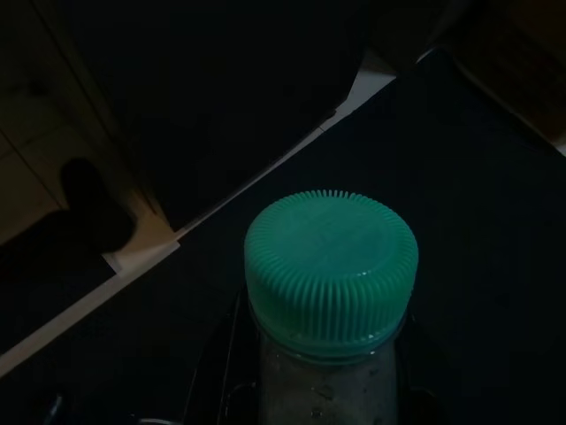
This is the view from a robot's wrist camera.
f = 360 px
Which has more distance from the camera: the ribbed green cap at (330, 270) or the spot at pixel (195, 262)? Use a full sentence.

Measured from the camera, the farther of the spot at pixel (195, 262) and the ribbed green cap at (330, 270) is the spot at pixel (195, 262).

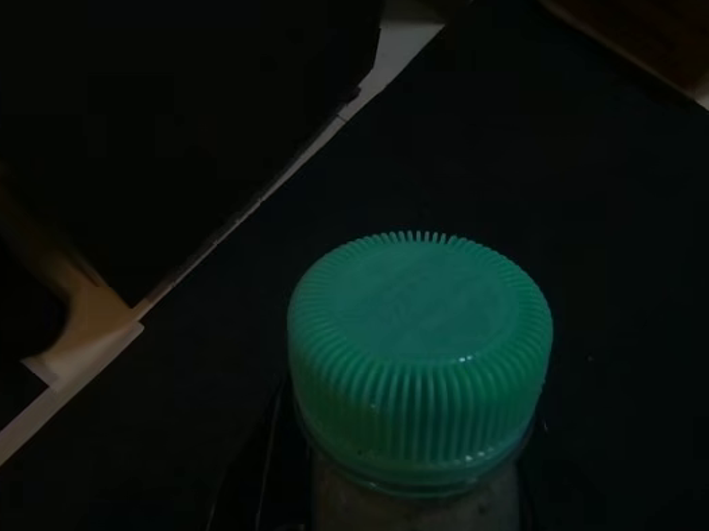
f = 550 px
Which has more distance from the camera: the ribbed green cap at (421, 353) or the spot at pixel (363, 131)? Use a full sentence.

Measured from the camera, the farther of the spot at pixel (363, 131) and the ribbed green cap at (421, 353) is the spot at pixel (363, 131).

